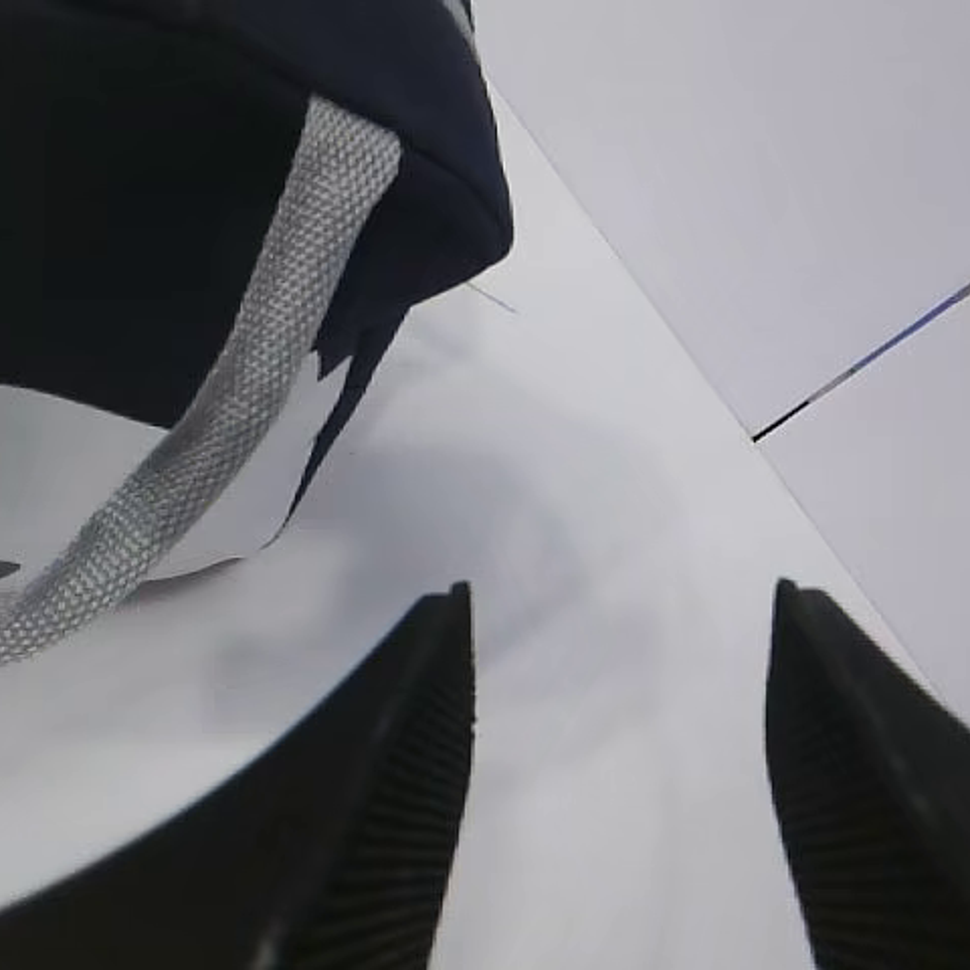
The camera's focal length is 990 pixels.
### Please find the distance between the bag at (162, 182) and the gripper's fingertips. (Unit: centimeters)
13.0 cm from the fingertips.

